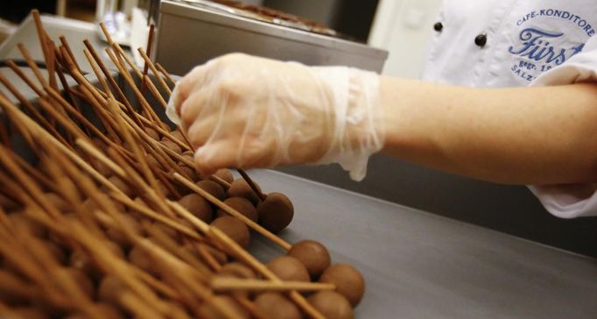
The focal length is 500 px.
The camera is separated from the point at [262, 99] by 31.8 cm.
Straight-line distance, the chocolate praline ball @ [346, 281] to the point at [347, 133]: 9.6 cm.
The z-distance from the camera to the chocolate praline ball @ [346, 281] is 32.3 cm.
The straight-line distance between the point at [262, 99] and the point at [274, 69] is 2.1 cm.
